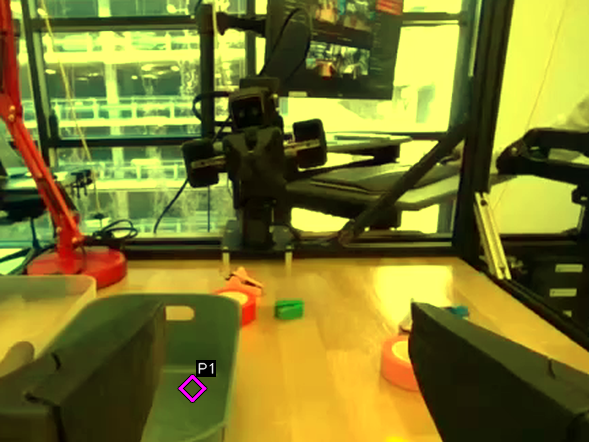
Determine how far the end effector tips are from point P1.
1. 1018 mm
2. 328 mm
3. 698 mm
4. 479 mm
2. 328 mm

